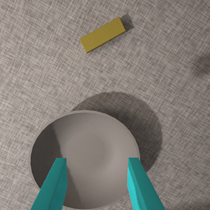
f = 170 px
Which of the block at pixel (x=102, y=35) and the bowl at pixel (x=86, y=156) is at the front, depth-wise? Answer: the block
Which of the spot at pixel (x=168, y=199) and the spot at pixel (x=23, y=21) is at the front, depth-wise? Answer: the spot at pixel (x=23, y=21)
Which of the spot at pixel (x=58, y=33) and the spot at pixel (x=156, y=114) is at the front, depth-wise? Answer: the spot at pixel (x=58, y=33)
I'd like to know the distance between the bowl at pixel (x=86, y=156) and the block at pixel (x=102, y=35). Use cm. Answer: approx. 16.9 centimetres
Please tell me the depth of the spot at pixel (x=129, y=25) as seen from the camera. Use cm. Answer: approx. 22.1 centimetres
Camera-to-spot at pixel (x=92, y=96) range (cm)? Answer: approx. 23.7 centimetres
